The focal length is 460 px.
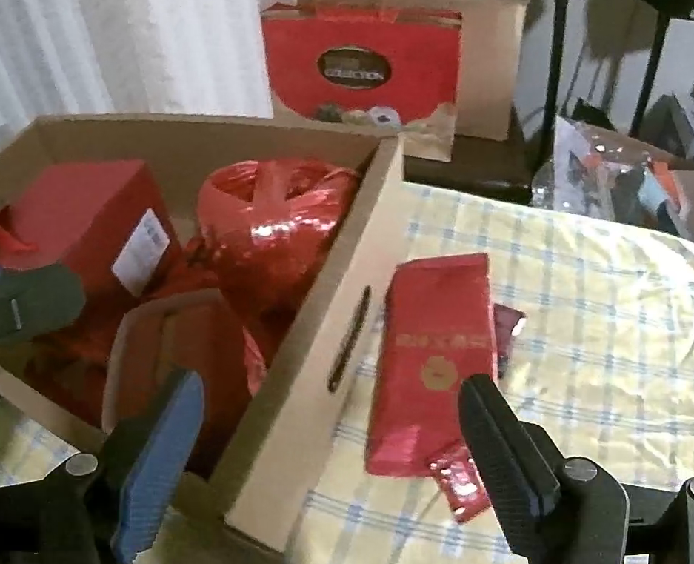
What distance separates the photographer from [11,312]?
0.10 m

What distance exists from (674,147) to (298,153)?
0.92m

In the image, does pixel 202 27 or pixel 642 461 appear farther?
pixel 202 27

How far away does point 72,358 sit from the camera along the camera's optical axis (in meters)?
0.30

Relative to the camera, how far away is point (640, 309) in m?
0.31

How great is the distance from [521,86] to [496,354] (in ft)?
3.14

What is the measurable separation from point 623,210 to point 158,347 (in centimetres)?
67.2

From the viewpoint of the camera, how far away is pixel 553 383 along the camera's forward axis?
0.925 feet

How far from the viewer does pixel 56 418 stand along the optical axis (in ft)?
0.53

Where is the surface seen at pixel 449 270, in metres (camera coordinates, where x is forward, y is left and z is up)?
(0.339, -0.077, 0.008)

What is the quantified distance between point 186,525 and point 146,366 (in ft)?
0.35

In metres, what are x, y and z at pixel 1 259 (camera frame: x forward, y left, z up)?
(0.241, 0.231, 0.011)

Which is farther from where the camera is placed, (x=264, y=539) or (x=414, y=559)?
(x=414, y=559)

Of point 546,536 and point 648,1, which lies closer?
point 546,536

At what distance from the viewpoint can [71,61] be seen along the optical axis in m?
0.37

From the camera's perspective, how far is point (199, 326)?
0.705ft

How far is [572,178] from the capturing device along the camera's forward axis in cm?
63.5
